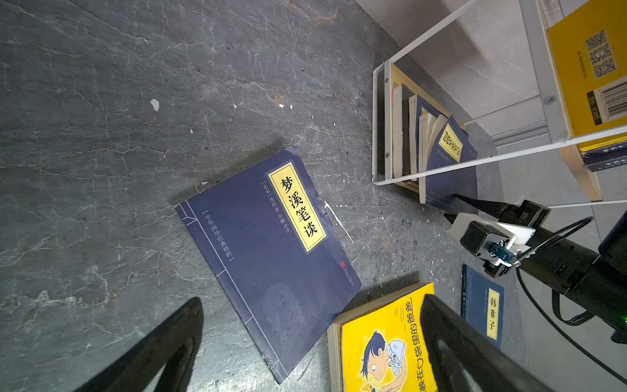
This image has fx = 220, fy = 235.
Q: In this image, is the yellow cartoon book at (383, 339) over 70 centimeters away from the camera?
A: nope
Q: In this image, is the spot at pixel (331, 214) over 60 centimeters away from the camera?
A: nope
Q: In this image, is the navy book at (271, 244) over 15 centimeters away from the camera?
A: yep
Q: In this image, is the spot at pixel (62, 302) over 30 centimeters away from the camera?
A: nope
Q: In this image, is the spot at pixel (357, 204) over 50 centimeters away from the camera?
A: nope
